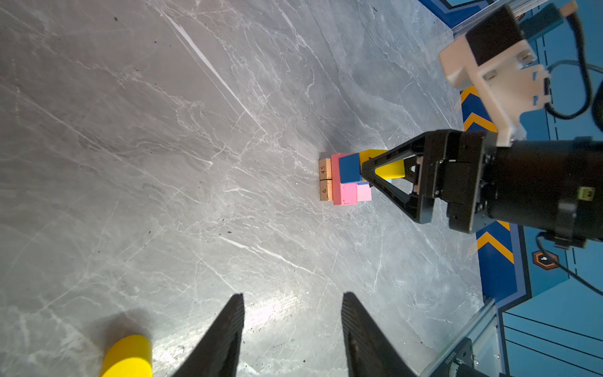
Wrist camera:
The horizontal offset in the image from the tool tip to the tan planks seen at 325,179 is 43 mm to the right.
Distance from the claw tips to the pink bars seen at 345,192 is estimated at 182 mm.
To be level with the tan planks seen at 325,179, the gripper must still advance 181 mm.
